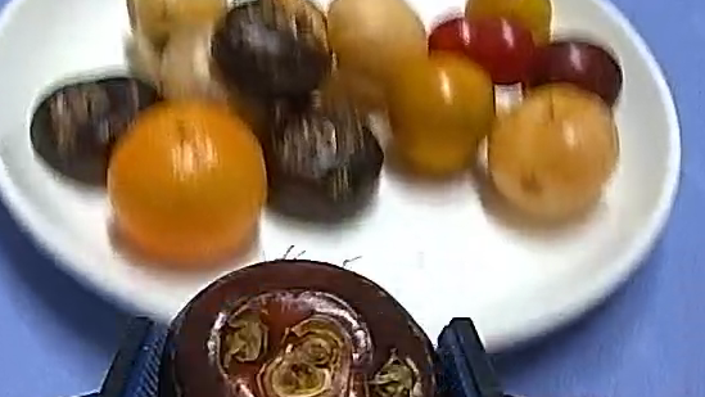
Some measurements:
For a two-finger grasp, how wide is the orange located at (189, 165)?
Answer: It's about 4.7cm across.
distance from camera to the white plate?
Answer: It's about 25.5cm away.
